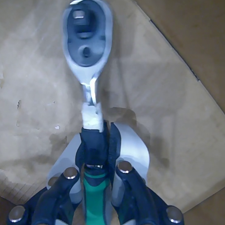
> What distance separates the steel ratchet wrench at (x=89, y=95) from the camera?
10.6 centimetres.
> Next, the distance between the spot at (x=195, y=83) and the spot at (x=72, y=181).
12.6 centimetres.
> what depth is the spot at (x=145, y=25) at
11.7 centimetres.
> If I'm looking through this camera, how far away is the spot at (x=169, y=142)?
14.9 centimetres.
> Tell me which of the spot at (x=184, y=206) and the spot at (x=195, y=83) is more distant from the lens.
The spot at (x=184, y=206).
